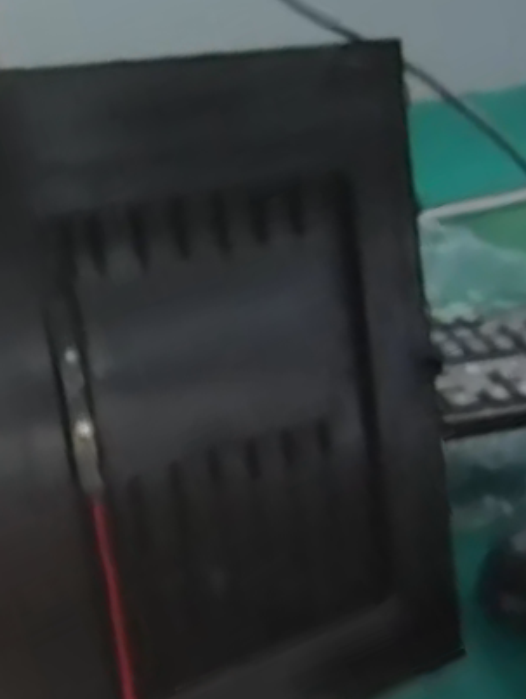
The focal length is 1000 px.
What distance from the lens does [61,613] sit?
37.8 cm

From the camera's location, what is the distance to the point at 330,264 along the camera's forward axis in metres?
0.443

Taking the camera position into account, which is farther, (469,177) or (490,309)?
(469,177)

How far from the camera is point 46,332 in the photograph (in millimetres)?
366

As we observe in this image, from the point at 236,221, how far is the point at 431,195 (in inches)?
41.17

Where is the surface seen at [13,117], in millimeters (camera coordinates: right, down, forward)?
(-89, -83, 355)

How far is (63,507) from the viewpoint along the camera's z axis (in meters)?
0.376

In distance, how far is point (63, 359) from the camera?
1.216ft

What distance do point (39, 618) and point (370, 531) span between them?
0.527 feet

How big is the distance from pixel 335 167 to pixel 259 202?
0.040 meters

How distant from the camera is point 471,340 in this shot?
64.6 centimetres

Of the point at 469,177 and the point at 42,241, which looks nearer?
the point at 42,241

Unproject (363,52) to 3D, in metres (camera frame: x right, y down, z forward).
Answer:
(0.042, -0.127, 0.442)

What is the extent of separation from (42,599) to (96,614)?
0.025 m

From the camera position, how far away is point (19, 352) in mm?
360

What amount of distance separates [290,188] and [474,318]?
28.0cm

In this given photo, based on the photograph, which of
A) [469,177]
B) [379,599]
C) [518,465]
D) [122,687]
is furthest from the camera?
[469,177]

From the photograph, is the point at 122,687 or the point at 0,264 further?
the point at 122,687

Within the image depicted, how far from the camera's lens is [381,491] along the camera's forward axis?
0.459 metres

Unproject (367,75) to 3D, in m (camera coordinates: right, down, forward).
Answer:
(0.044, -0.118, 0.442)

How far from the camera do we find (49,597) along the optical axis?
14.78 inches

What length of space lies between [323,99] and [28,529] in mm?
216

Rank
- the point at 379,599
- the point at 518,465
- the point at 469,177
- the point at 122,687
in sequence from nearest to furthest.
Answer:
the point at 122,687, the point at 379,599, the point at 518,465, the point at 469,177
